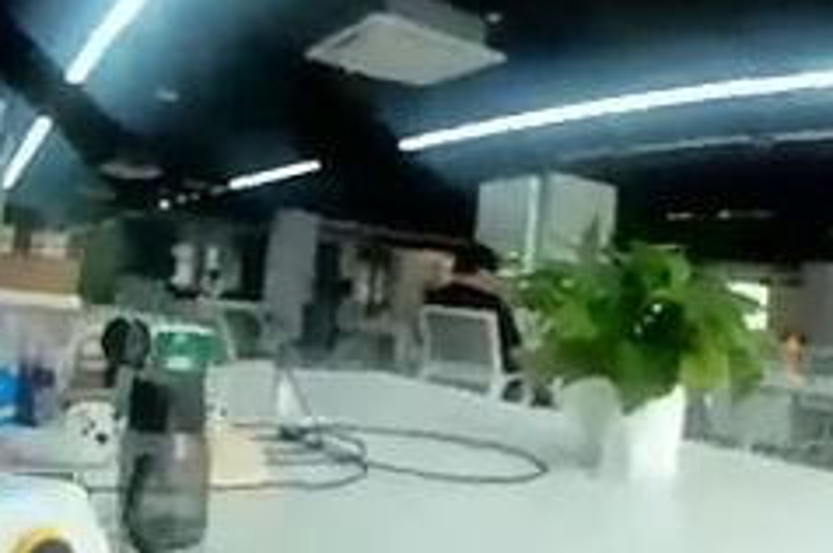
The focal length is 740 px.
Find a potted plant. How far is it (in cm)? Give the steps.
Pixel: (645, 330)
Edges: (567, 395), (733, 291)
Size in the image = √((733 - 567)² + (395 - 291)²) = 196 px
True size ≈ 26.6 cm
Distance from the camera = focal length · true size / size in the image = 740 · 26.6 / 196 = 100.4 cm
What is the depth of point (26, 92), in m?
4.518
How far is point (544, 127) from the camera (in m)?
5.047
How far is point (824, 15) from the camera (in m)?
3.090
